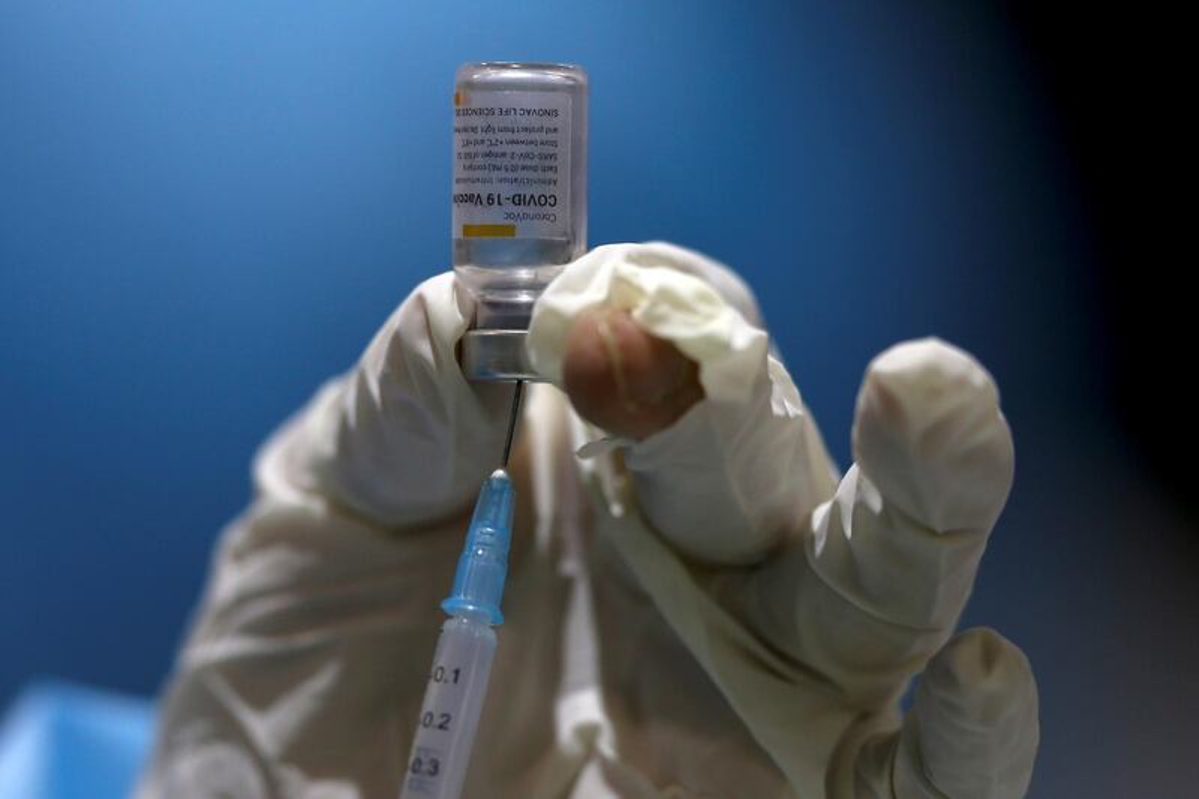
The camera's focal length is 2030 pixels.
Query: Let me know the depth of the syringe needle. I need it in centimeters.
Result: It's roughly 24.5 centimeters from the lens.
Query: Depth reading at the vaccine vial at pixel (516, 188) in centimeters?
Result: 23.3 centimeters, roughly.
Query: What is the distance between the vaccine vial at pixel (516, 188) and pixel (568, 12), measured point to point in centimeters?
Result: approx 9.0 centimeters
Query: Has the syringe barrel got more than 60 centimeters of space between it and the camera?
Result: no
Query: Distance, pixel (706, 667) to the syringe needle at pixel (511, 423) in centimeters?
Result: My estimate is 3.8 centimeters.
